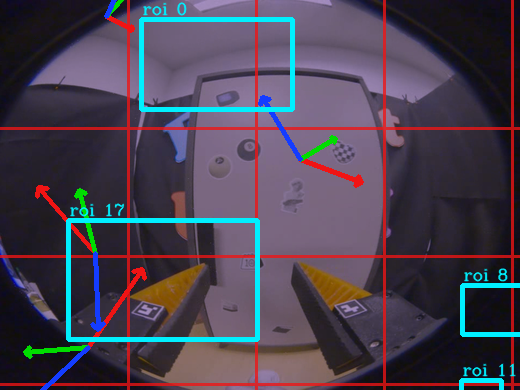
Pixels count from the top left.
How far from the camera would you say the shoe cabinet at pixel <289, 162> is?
The shoe cabinet at pixel <289, 162> appears at a camera distance of 11.7 in.

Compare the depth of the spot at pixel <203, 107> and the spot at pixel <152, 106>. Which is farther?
In terms of distance to the camera, between the spot at pixel <203, 107> and the spot at pixel <152, 106> the larger belongs to the spot at pixel <152, 106>.

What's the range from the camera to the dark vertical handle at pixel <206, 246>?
In this image, the depth of the dark vertical handle at pixel <206, 246> is roughly 11.8 in.

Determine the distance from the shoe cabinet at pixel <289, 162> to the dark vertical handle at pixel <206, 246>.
A straight line from the shoe cabinet at pixel <289, 162> to the dark vertical handle at pixel <206, 246> would be 8.9 in long.

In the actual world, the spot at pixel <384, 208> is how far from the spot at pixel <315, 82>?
The Euclidean distance from the spot at pixel <384, 208> to the spot at pixel <315, 82> measures 12.4 in.

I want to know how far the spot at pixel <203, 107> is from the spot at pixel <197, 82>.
The vector from the spot at pixel <203, 107> to the spot at pixel <197, 82> has a length of 3.8 in.

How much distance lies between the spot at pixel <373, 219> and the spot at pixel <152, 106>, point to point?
The spot at pixel <373, 219> and the spot at pixel <152, 106> sit about 57.5 in from each other.

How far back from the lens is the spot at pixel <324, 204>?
In camera coordinates, the spot at pixel <324, 204> has a depth of 11.4 in.

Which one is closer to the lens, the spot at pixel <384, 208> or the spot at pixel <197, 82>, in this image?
Of the spot at pixel <384, 208> and the spot at pixel <197, 82>, the camera is closer to the spot at pixel <384, 208>.

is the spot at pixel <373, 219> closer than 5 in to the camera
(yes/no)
no

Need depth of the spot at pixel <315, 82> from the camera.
From where the picture was taken, the spot at pixel <315, 82> is about 11.3 in away.

